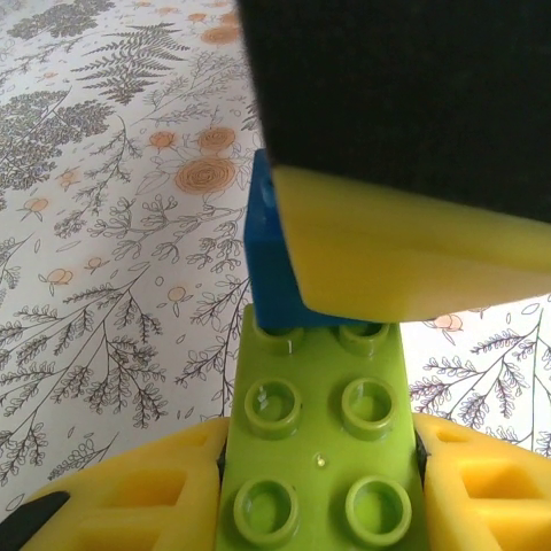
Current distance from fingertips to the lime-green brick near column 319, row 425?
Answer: 0.8 in.
